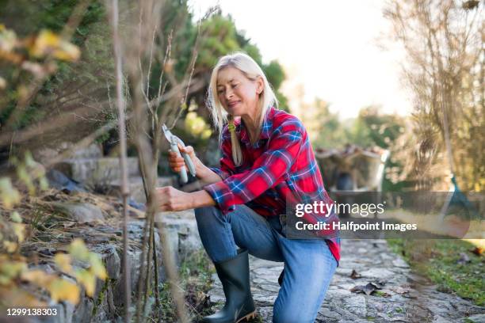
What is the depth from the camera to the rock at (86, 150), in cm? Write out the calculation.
Edge pixels: (72, 154), (102, 153)
Real span parallel to the image plane: about 34.6 cm
Span in pixels = sqrt((102 - 72)^2 + (154 - 153)^2) = 30 px
Focal length: about 480 px
Depth = focal length * real span / span in pixels = 480 * 34.6 / 30 = 553.6 cm
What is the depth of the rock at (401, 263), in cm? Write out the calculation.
Edge pixels: (391, 262), (408, 265)
Real span parallel to the image plane: about 14.3 cm
Span in pixels = sqrt((408 - 391)^2 + (265 - 262)^2) = 17 px
Depth = focal length * real span / span in pixels = 480 * 14.3 / 17 = 403.8 cm
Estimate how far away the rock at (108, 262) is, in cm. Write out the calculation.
Edge pixels: (100, 245), (118, 278)
Real span parallel to the image plane: about 17.8 cm
Span in pixels = sqrt((118 - 100)^2 + (278 - 245)^2) = 38 px
Depth = focal length * real span / span in pixels = 480 * 17.8 / 38 = 224.8 cm
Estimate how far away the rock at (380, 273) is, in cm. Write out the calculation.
Edge pixels: (361, 272), (395, 274)
Real span parallel to the image plane: about 25.6 cm
Span in pixels = sqrt((395 - 361)^2 + (274 - 272)^2) = 34 px
Depth = focal length * real span / span in pixels = 480 * 25.6 / 34 = 361.4 cm
